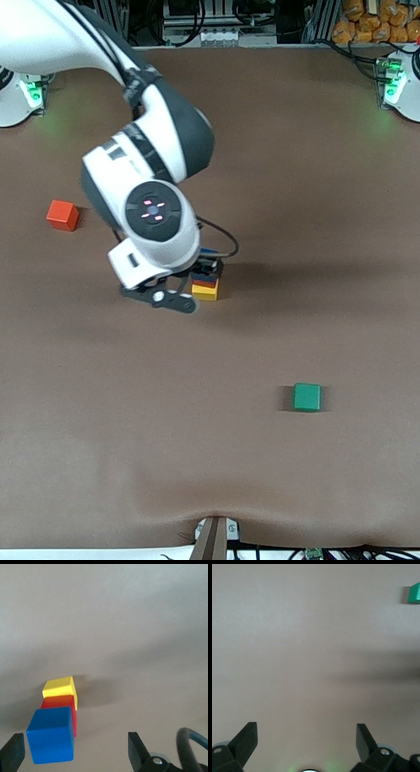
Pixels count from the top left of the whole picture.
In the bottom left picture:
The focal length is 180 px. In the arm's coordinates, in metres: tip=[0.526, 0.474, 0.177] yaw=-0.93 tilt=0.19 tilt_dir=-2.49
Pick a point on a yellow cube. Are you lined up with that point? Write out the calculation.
Yellow cube: at (59, 686)
Spot straight below the gripper: (81, 674)
Error right in the image ~ -0.034 m
Error up in the image ~ -0.006 m
Image right, in the arm's axes = (cos(yaw), sin(yaw)) = (cos(-0.93), sin(-0.93)) = (0.598, -0.802)
Image up, in the arm's axes = (-sin(yaw), cos(yaw)) = (0.802, 0.598)
Move = error right * image right + error up * image up = -0.034 * (0.598, -0.802) + (-0.006) * (0.802, 0.598) = (-0.025, 0.024) m
Goal = tip + move = (0.526, 0.474) + (-0.025, 0.024) = (0.501, 0.498) m
Length of the move = sqrt((-0.025)**2 + 0.024**2) = 0.035 m
Lined up (within 0.02 m)? 0.035 >= 0.02, so no
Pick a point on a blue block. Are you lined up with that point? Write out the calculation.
Blue block: at (51, 740)
Spot straight below the gripper: (81, 674)
Error right in the image ~ -0.032 m
Error up in the image ~ -0.035 m
Image right, in the arm's axes = (cos(yaw), sin(yaw)) = (cos(-0.93), sin(-0.93)) = (0.598, -0.802)
Image up, in the arm's axes = (-sin(yaw), cos(yaw)) = (0.802, 0.598)
Move = error right * image right + error up * image up = -0.032 * (0.598, -0.802) + (-0.035) * (0.802, 0.598) = (-0.047, 0.005) m
Goal = tip + move = (0.526, 0.474) + (-0.047, 0.005) = (0.479, 0.479) m
Length of the move = sqrt((-0.047)**2 + 0.005**2) = 0.047 m
Lined up (within 0.02 m)? 0.047 >= 0.02, so no
